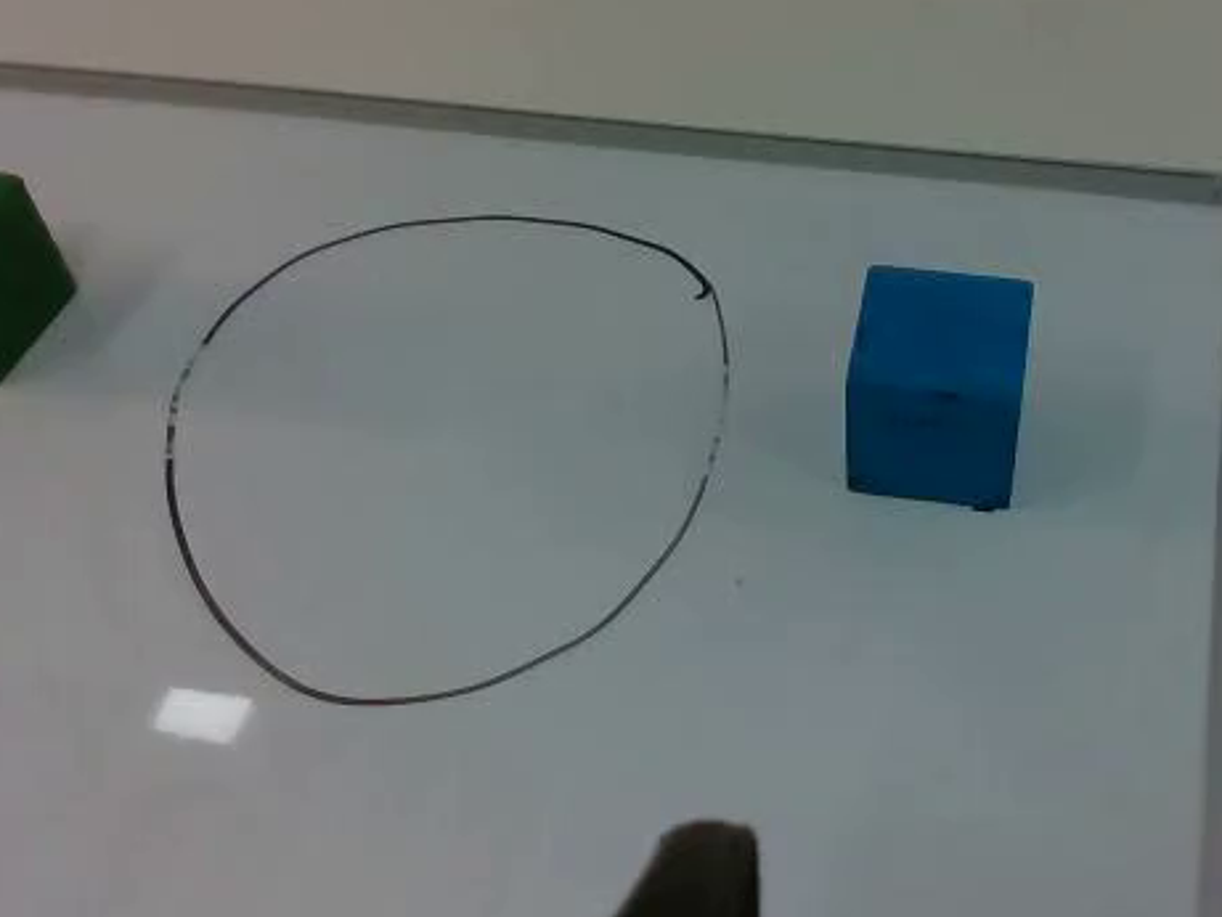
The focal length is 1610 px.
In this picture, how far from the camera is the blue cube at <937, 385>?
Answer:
Roughly 43.9 centimetres.
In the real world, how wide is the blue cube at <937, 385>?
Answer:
Roughly 4.9 centimetres.
